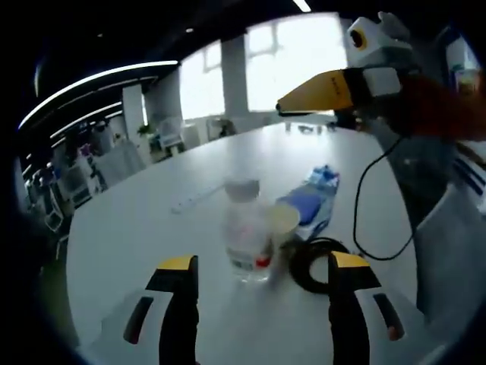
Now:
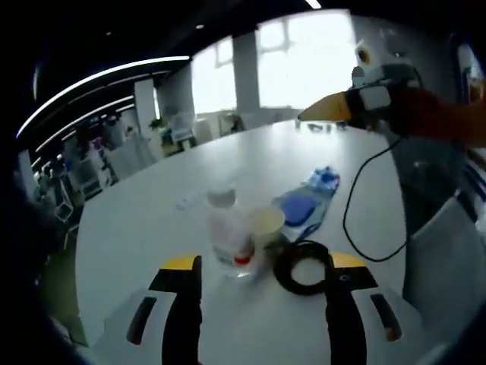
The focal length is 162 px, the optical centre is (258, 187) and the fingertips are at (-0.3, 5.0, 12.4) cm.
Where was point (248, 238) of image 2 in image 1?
[269, 237]
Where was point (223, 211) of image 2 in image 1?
[244, 206]
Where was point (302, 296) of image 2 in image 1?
[319, 294]
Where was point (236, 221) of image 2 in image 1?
[256, 218]
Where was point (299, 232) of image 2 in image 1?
[310, 230]
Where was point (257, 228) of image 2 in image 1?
[274, 227]
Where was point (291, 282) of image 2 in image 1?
[310, 281]
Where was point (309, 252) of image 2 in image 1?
[323, 250]
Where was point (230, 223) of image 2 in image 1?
[246, 221]
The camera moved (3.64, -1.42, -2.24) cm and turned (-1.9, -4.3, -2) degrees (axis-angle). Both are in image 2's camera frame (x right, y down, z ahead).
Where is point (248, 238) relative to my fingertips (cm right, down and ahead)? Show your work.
Match in image 1: (269, 237)
Lens distortion: small
Corrected for the turn = (269, 237) rotated by (1.9, 4.3, 2) degrees = (279, 232)
Shift in x = 279 - 248 = 31 px
Pixels from centre = 279 - 258 = 21 px
Depth = (focal length * move right - pixels from centre * move ahead) / shift = (162 * 3.64 - 21 * (-2.24)) / 31 = (589.68 - (-47.04)) / 31 = 636.72 / 31 = 20.5 cm
Right of the camera ≈ -1.3 cm
Down from the camera ≈ 6.7 cm
From the fingertips = (right, down, depth) - fingertips = (-1.3, 6.7, 20.5) - (-0.3, 5.0, 12.4) = (-1.0, 1.7, 8.1) cm
Between the fingers? no
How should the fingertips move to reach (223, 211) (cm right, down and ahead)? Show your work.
Match in image 1: (244, 206)
Lens distortion: small
Corrected for the turn = (244, 206) rotated by (1.9, 4.3, 2) degrees = (256, 200)
Shift in x = 256 - 223 = 33 px
Pixels from centre = 256 - 258 = -2 px
Depth = (focal length * move right - pixels from centre * move ahead) / shift = (162 * 3.64 - (-2) * (-2.24)) / 33 = (589.68 - 4.48) / 33 = 585.2 / 33 = 17.7 cm
Right of the camera ≈ -4.0 cm
Down from the camera ≈ 2.7 cm
From the fingertips = (right, down, depth) - fingertips = (-4.0, 2.7, 17.7) - (-0.3, 5.0, 12.4) = (-3.7, -2.3, 5.3) cm
Between the fingers? no
